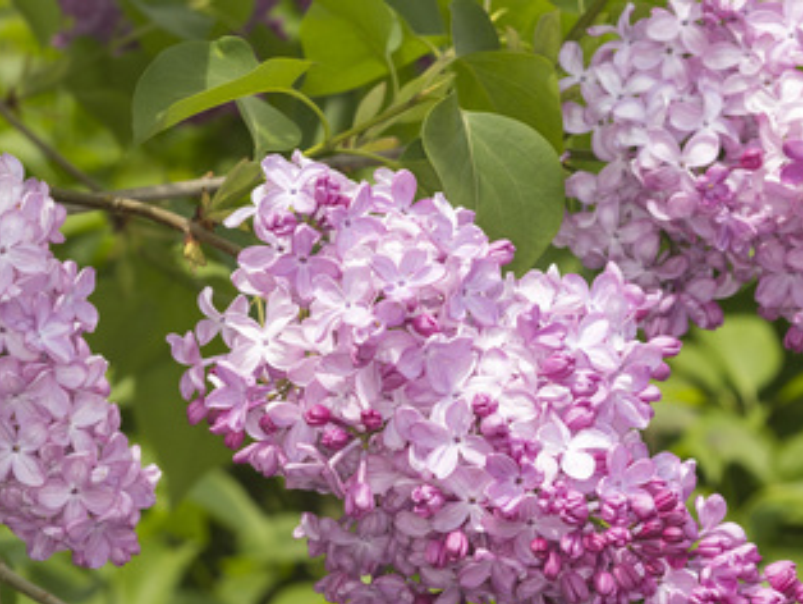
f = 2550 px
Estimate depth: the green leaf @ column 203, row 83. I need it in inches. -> The distance between the lens and the green leaf @ column 203, row 83 is 24.5 in.
